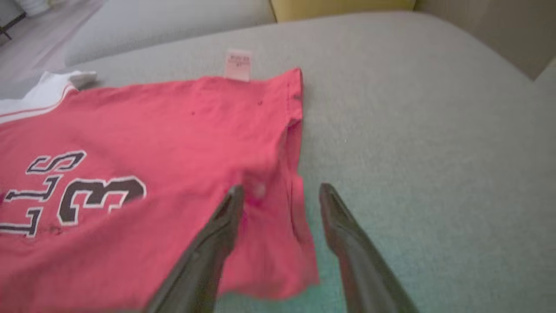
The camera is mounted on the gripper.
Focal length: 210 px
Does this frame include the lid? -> No.
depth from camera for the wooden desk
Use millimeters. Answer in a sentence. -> This image doesn't seem to have a wooden desk in it.
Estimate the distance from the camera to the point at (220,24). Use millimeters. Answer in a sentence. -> Its depth is about 492 millimetres.
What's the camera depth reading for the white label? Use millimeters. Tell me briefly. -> Around 215 millimetres.
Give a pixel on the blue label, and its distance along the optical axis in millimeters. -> I don't see a blue label.
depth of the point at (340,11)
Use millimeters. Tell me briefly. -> 452 millimetres, roughly.
